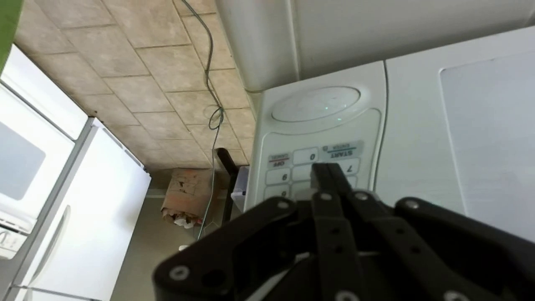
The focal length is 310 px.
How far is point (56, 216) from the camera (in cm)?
174.1
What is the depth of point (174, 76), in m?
1.666
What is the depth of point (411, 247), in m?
0.090
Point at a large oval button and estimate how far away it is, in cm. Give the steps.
Pixel: (311, 105)
Edges: (272, 111), (359, 96)
Apparent span = sqrt((359 - 272)**2 + (111 - 96)**2) = 88 px
Real span ~ 6.3 cm
Depth = focal length * real span / apparent span = 310 * 6.3 / 88 = 22.2 cm
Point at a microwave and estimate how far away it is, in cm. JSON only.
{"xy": [419, 118], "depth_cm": 18.2}
